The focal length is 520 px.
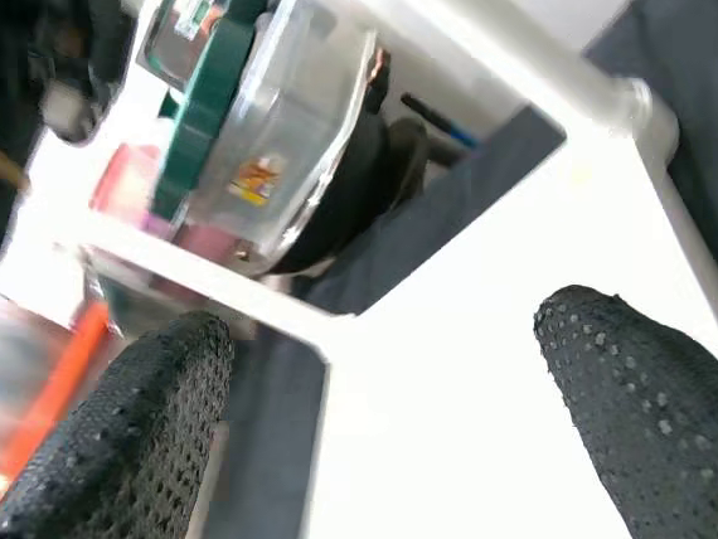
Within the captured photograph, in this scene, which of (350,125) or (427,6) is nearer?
(427,6)

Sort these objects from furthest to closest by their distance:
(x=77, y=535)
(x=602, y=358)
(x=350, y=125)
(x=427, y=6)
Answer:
(x=350, y=125) → (x=427, y=6) → (x=602, y=358) → (x=77, y=535)

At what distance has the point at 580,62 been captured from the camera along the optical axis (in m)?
0.26

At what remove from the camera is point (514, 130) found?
44.3cm

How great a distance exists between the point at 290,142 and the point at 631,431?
2.048ft

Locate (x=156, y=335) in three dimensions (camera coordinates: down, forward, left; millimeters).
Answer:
(11, 81, 32)

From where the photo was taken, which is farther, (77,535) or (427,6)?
(427,6)

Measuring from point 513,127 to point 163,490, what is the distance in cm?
44.0

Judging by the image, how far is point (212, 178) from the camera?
0.66m

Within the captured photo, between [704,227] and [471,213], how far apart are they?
0.719ft

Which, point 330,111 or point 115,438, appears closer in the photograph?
point 115,438

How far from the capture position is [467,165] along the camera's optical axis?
49.7 centimetres

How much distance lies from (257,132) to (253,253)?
0.19 metres

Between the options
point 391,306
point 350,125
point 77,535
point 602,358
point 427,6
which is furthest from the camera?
point 350,125

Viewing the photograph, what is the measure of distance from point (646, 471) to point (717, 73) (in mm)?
291

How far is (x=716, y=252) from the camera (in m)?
0.23

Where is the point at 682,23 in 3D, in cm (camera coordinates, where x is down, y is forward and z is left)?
(-15.0, 31.5, -19.6)

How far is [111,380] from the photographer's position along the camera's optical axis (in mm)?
68

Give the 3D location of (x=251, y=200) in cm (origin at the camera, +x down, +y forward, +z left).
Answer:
(-9.1, 68.3, 14.3)

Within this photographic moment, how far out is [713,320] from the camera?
0.20 metres

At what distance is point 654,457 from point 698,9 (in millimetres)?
345

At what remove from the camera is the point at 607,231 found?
0.27 m

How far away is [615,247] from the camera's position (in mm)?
256
